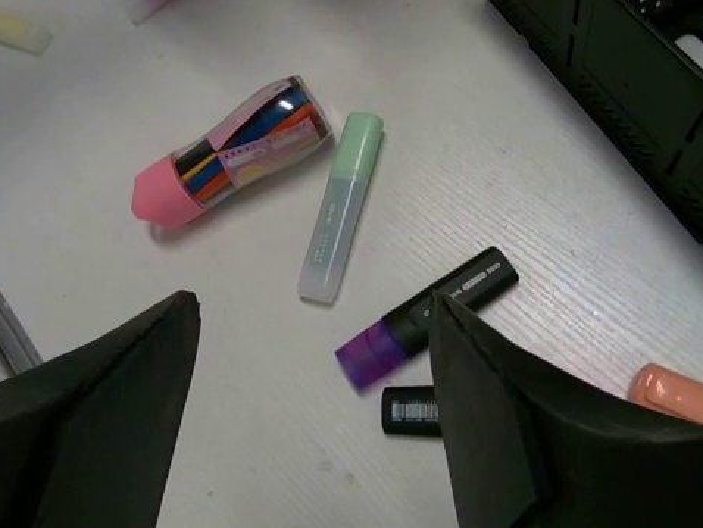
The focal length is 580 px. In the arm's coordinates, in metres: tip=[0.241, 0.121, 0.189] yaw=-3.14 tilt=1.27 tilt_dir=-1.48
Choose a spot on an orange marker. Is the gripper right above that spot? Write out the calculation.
Orange marker: at (690, 396)
Spot straight below the gripper: (410, 386)
Offset right in the picture ~ 0.128 m
Offset up in the picture ~ -0.009 m
Picture right, in the arm's axes = (cos(yaw), sin(yaw)) = (cos(-3.14), sin(-3.14)) = (-1.000, -0.002)
Picture up, in the arm's axes = (-sin(yaw), cos(yaw)) = (0.002, -1.000)
Move = offset right * picture right + offset up * picture up = 0.128 * (-1.000, -0.002) + (-0.009) * (0.002, -1.000) = (-0.128, 0.009) m
New position = tip + move = (0.241, 0.121) + (-0.128, 0.009) = (0.113, 0.130) m
Distance to move = sqrt((-0.128)**2 + 0.009**2) = 0.128 m
Lined up (within 0.02 m)? 0.128 >= 0.02, so no
